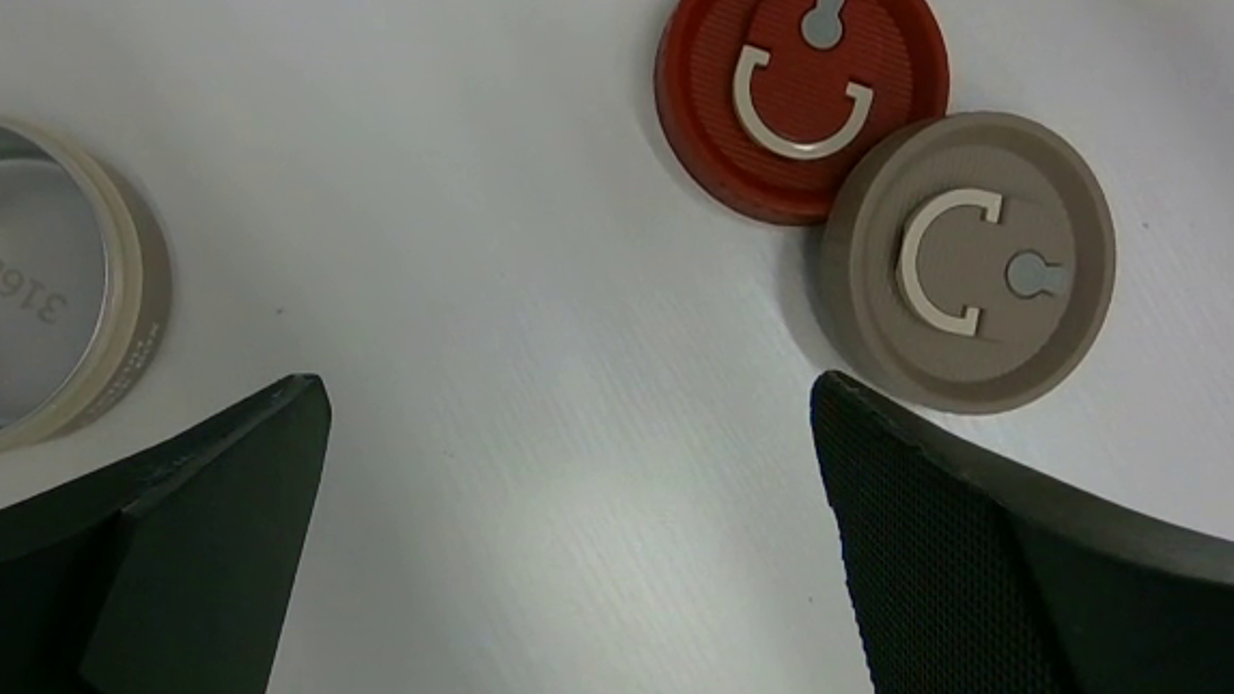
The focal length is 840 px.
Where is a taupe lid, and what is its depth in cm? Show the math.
Location: (968, 242)
Opposite edges: (969, 115), (969, 412)
Apparent span = 412 - 115 = 297 px
Real span: about 11.2 cm
Depth = focal length * real span / apparent span = 840 * 11.2 / 297 = 31.7 cm
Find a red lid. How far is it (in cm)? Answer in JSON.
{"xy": [800, 48], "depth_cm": 33.1}
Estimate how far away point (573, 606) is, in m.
0.322
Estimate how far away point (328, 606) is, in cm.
31.6
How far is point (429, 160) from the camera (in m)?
0.333
